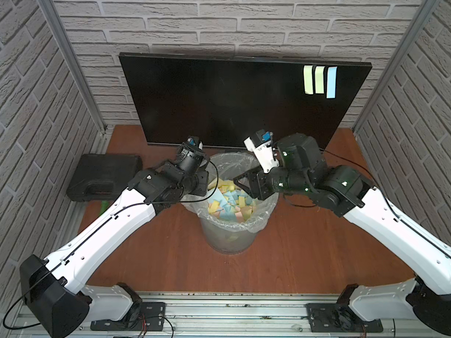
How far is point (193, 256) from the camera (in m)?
0.87
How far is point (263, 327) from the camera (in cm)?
74.5
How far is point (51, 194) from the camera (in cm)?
89.4
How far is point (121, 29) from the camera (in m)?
0.91
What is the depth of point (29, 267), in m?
0.41
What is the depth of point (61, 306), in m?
0.38
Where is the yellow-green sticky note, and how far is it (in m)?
(319, 71), 0.652 m
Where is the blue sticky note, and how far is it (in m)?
(332, 70), 0.647 m
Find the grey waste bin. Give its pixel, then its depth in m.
(230, 240), 0.771 m
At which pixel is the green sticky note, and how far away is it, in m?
(307, 69), 0.650 m
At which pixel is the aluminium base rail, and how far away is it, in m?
(318, 322), 0.747 m
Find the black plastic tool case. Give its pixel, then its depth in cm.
(93, 180), 96.0 cm
